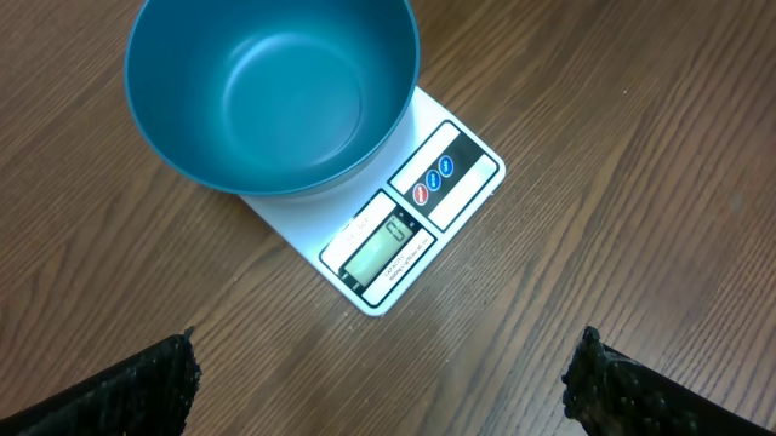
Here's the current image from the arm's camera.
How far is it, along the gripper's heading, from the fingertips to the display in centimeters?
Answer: 17.8
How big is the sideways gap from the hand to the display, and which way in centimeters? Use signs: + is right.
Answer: 0.2
